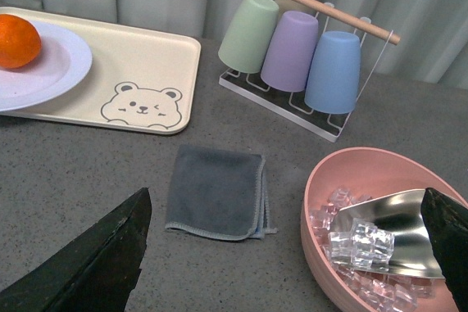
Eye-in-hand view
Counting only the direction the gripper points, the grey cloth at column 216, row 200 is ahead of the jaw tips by 22.5 cm.
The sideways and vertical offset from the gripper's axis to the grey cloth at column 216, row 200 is 5.3 cm to the left and 21.4 cm down.
